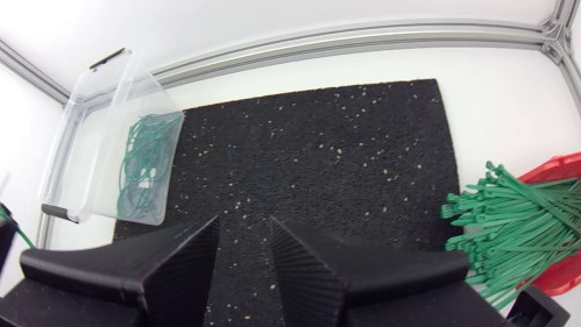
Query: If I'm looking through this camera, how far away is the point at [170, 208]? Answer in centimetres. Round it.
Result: 42cm.
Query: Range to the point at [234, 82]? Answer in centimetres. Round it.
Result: 50cm.
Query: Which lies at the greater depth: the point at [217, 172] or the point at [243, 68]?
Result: The point at [243, 68].
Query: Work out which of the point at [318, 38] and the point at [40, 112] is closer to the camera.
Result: The point at [318, 38].
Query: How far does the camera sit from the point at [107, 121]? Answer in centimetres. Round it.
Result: 28cm.
